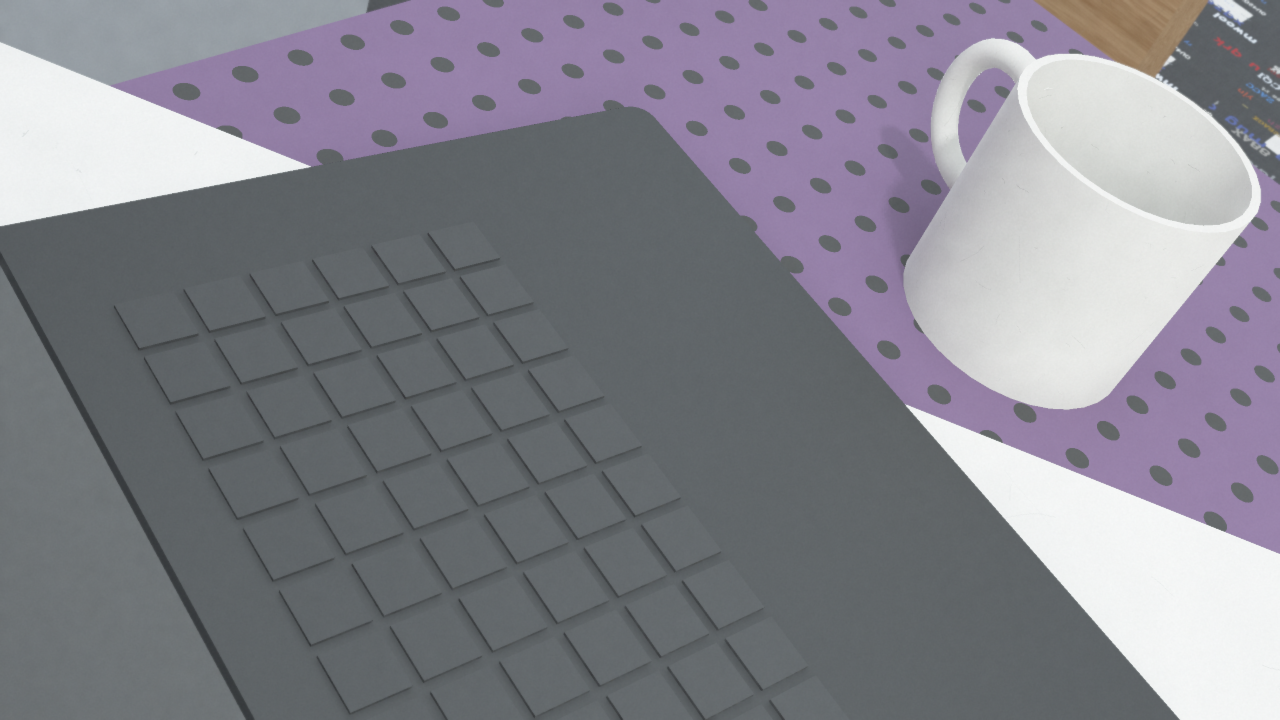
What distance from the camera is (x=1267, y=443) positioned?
1.719ft

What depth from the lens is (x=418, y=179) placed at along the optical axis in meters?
0.46

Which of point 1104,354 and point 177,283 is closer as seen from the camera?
point 177,283

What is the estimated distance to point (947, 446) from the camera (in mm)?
470

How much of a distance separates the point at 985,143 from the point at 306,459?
24.2cm

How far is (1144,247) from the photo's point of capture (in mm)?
446

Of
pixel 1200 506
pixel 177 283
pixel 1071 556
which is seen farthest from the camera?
pixel 1200 506

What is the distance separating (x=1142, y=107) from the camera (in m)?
0.50

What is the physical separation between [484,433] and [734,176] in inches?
6.92

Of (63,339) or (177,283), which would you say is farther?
(177,283)

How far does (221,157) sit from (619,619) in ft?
0.64

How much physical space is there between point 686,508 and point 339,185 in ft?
0.47

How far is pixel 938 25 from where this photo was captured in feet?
2.14

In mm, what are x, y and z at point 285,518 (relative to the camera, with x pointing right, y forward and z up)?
(-85, 358, -38)

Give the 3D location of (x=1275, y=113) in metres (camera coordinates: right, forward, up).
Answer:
(1.059, 2.485, 0.411)

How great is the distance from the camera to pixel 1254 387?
544 mm

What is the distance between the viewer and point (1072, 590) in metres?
0.44

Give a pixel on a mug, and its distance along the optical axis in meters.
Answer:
(1059, 244), 0.455 meters
